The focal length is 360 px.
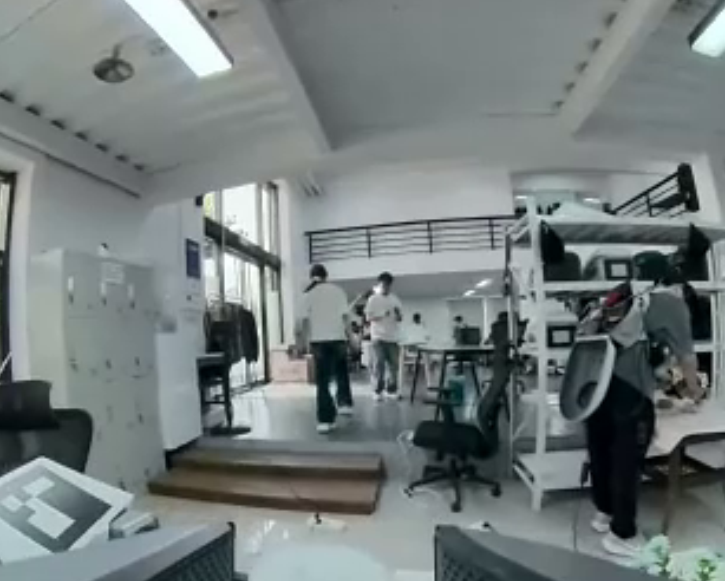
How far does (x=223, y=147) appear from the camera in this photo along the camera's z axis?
3.001 meters

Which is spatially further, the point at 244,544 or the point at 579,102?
the point at 579,102

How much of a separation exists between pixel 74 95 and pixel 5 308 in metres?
1.562

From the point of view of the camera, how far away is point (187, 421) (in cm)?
283.6

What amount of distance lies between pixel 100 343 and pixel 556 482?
3233 millimetres

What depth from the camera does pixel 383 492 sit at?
2335 millimetres

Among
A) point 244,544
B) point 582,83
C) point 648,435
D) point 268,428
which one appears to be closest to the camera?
point 648,435

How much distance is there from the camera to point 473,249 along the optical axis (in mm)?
4850

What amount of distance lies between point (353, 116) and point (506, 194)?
2994 millimetres

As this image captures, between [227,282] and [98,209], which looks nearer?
[98,209]

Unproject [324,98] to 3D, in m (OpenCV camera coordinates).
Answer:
(-0.252, -1.401, 2.479)

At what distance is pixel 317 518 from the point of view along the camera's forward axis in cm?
195.7

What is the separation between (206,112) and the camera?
2461 millimetres

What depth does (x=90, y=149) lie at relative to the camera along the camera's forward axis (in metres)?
2.467

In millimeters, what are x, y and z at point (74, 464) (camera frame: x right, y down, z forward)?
(-914, 522, 828)

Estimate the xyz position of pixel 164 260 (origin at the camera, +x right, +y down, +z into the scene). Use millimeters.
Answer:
(-2105, -369, 3500)

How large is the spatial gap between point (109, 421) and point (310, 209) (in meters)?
3.960

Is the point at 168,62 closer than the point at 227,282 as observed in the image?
Yes

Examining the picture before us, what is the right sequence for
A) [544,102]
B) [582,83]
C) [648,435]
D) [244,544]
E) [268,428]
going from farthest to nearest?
[268,428] → [544,102] → [582,83] → [244,544] → [648,435]

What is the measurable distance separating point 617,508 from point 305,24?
3.032 metres

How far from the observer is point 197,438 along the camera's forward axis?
294.1 cm

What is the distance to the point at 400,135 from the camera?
2.866m

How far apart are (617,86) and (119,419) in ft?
14.352
